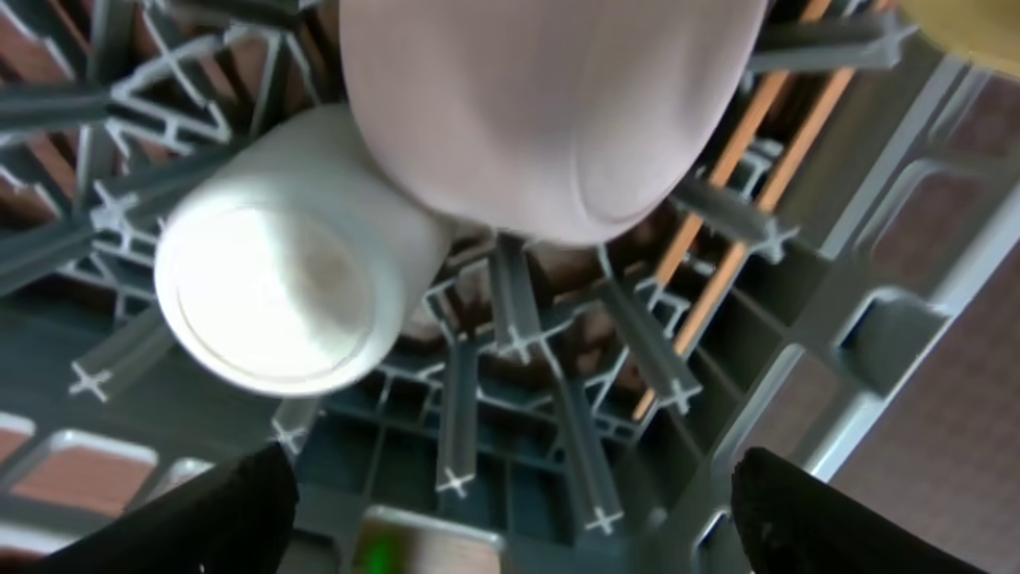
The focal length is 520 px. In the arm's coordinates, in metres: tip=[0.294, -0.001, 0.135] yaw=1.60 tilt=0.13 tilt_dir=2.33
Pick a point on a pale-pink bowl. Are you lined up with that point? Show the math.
Pale-pink bowl: at (542, 110)
Going straight down, the gripper lands at: (484, 271)
Gap right in the picture: about 0.009 m
Gap up in the picture: about 0.062 m
Picture right, in the arm's axes = (cos(yaw), sin(yaw)) = (cos(1.60), sin(1.60)) = (-0.029, 1.000)
Picture up, in the arm's axes = (-sin(yaw), cos(yaw)) = (-1.000, -0.029)
Move = gap right * picture right + gap up * picture up = 0.009 * (-0.029, 1.000) + 0.062 * (-1.000, -0.029) = (-0.062, 0.007) m
Goal = tip + move = (0.294, -0.001) + (-0.062, 0.007) = (0.232, 0.006) m
Distance to move = sqrt((-0.062)^2 + 0.007^2) = 0.062 m
Lined up (within 0.02 m)? 0.062 >= 0.02, so no
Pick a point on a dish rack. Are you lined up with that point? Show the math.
Dish rack: at (893, 303)
Going straight down, the gripper lands at: (484, 271)
Gap right in the picture: about 0.125 m
Gap up in the picture: about 0.005 m (measured parallel to the ground, though from here the point appears below the landing spot)
Picture right, in the arm's axes = (cos(yaw), sin(yaw)) = (cos(1.60), sin(1.60)) = (-0.029, 1.000)
Picture up, in the arm's axes = (-sin(yaw), cos(yaw)) = (-1.000, -0.029)
Move = gap right * picture right + gap up * picture up = 0.125 * (-0.029, 1.000) + 0.005 * (-1.000, -0.029) = (-0.009, 0.125) m
Goal = tip + move = (0.294, -0.001) + (-0.009, 0.125) = (0.285, 0.124) m
Distance to move = sqrt((-0.009)^2 + 0.125^2) = 0.125 m
Lined up (within 0.02 m)? 0.125 >= 0.02, so no
